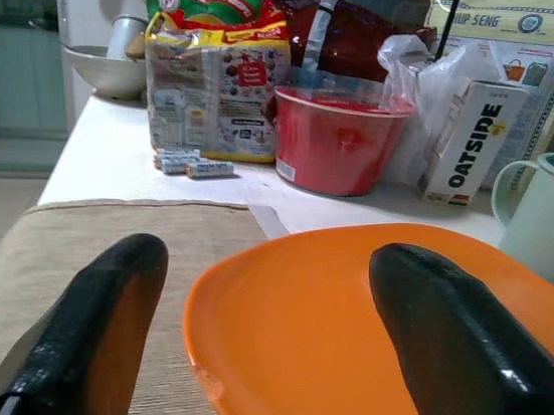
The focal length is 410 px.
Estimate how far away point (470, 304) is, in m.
0.069
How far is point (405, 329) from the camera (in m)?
0.087
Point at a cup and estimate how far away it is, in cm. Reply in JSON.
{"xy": [126, 26], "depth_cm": 57.6}
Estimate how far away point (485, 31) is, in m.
0.401
